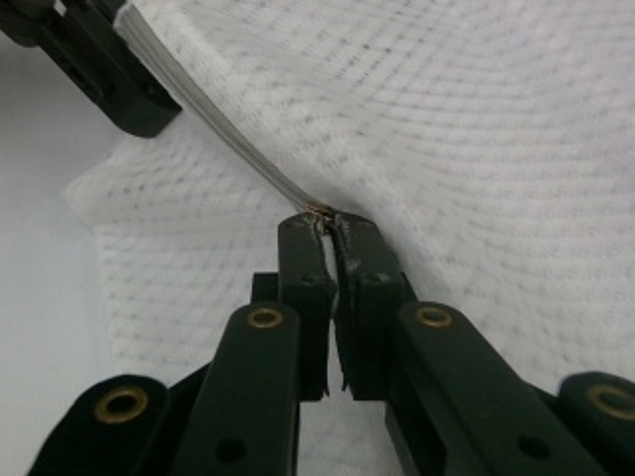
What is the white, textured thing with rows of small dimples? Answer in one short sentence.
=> It is a piece of fabric.
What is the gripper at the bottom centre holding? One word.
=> Zipper
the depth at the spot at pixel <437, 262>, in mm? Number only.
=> 95
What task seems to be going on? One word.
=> Zipping
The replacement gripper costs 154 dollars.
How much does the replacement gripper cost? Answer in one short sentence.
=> The replacement gripper costs 154 dollars.
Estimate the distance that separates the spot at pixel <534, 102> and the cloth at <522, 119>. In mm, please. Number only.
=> 8
